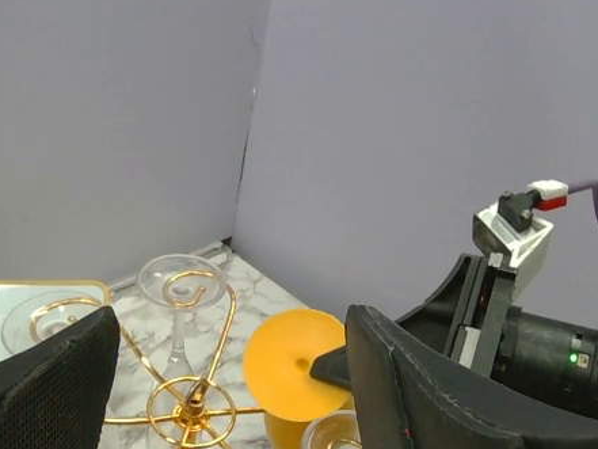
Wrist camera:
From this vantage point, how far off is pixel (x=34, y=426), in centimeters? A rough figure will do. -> 9 cm
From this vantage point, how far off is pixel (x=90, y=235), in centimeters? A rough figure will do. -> 83 cm
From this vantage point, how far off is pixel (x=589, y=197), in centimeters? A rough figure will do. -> 66 cm
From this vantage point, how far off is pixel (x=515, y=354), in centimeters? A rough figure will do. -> 29 cm
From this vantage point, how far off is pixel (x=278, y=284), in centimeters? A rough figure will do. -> 108 cm
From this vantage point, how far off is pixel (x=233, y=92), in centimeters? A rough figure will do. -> 93 cm
